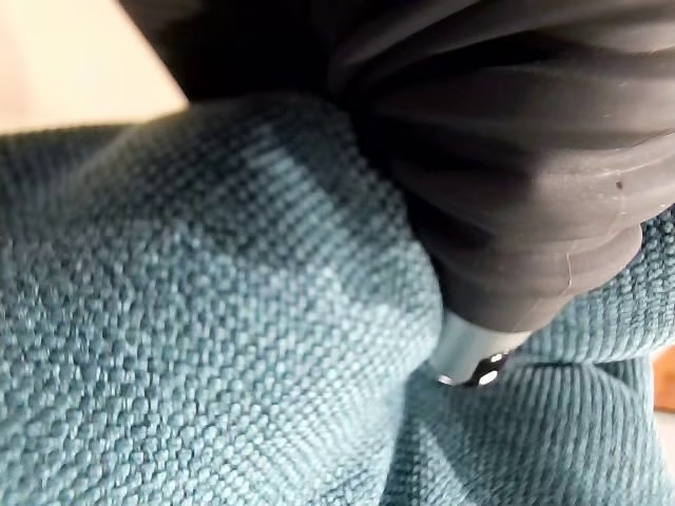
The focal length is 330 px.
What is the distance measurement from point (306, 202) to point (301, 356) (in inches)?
1.20

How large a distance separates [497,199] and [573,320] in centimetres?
4.1

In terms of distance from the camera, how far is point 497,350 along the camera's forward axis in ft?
0.239

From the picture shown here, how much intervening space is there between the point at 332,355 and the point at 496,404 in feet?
0.158

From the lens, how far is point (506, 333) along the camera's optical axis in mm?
69

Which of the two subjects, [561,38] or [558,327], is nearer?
[561,38]

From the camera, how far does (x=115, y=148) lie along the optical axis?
0.220 feet

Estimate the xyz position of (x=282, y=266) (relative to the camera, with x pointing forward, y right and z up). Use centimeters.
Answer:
(6.3, -1.2, 0.1)

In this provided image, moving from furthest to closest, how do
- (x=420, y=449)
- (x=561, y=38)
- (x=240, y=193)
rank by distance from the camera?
(x=420, y=449)
(x=240, y=193)
(x=561, y=38)

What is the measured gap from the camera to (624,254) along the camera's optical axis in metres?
0.063

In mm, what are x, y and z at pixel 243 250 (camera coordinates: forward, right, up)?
(62, -19, 4)

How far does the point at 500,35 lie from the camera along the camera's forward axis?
0.046 m

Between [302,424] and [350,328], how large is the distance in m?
0.023

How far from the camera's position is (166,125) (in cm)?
6.8

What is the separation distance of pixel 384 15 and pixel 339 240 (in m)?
0.037

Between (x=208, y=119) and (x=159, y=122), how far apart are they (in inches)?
0.44

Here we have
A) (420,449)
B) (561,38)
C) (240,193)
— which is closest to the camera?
(561,38)

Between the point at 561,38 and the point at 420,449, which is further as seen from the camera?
the point at 420,449

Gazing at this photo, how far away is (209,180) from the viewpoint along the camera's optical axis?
63 millimetres

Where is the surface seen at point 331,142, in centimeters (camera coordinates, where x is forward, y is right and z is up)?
(6.9, -0.3, 2.7)

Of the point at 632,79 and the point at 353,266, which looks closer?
the point at 632,79

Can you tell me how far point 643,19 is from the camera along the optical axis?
39 millimetres

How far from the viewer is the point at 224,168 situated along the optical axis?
0.209 feet
